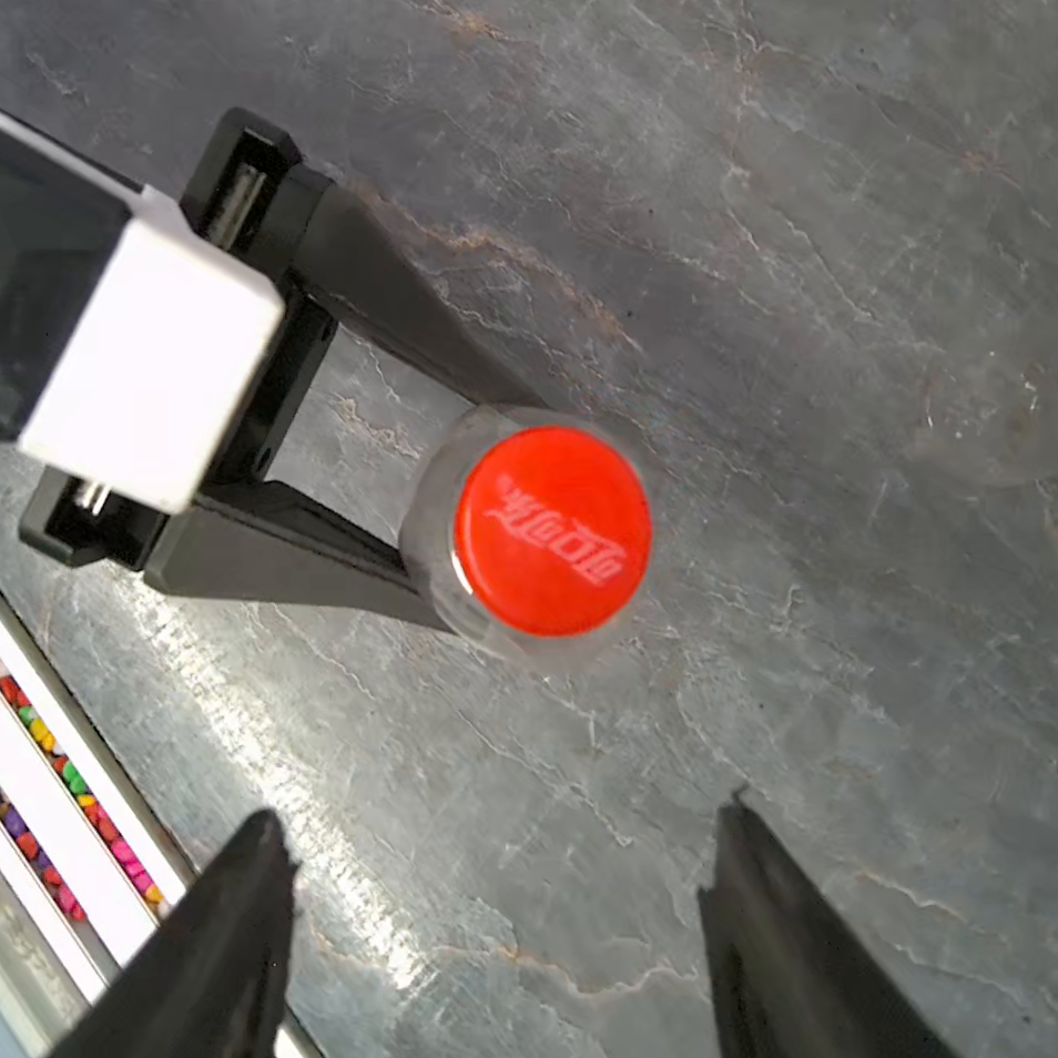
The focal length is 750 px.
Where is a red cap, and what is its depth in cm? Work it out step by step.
Location: (550, 532)
Endpoints: (455, 515), (650, 548)
Size in pixels = sqrt((650 - 455)^2 + (548 - 515)^2) = 198 px
True size ≈ 3.0 cm
Depth = focal length * true size / size in pixels = 750 * 3.0 / 198 = 11.4 cm
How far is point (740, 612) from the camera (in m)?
0.350
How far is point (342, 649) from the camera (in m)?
0.342
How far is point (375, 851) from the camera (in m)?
0.330
